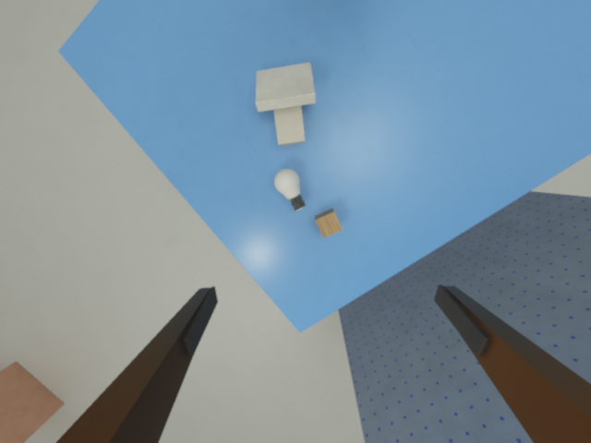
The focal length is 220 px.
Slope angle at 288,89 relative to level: 39°
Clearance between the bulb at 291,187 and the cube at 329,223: 2.9 centimeters
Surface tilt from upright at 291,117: 90°
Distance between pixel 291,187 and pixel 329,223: 9.4 centimeters
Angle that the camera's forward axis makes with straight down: 14°
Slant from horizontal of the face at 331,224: 0°
